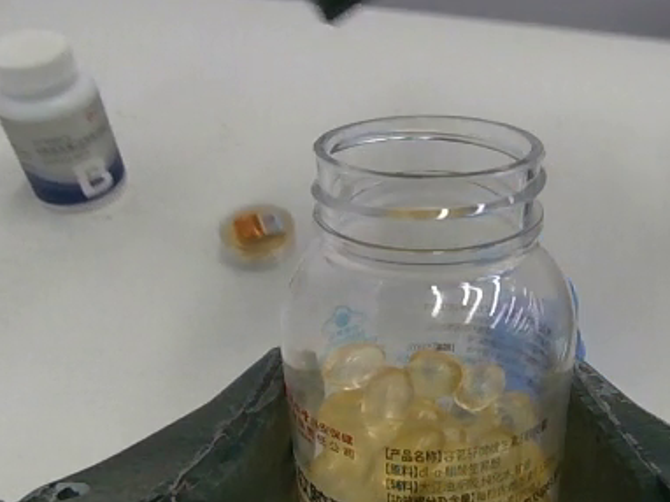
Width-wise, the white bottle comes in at two inches.
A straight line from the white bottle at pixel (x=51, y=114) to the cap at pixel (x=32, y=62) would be one inch long.
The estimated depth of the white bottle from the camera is thirteen inches.
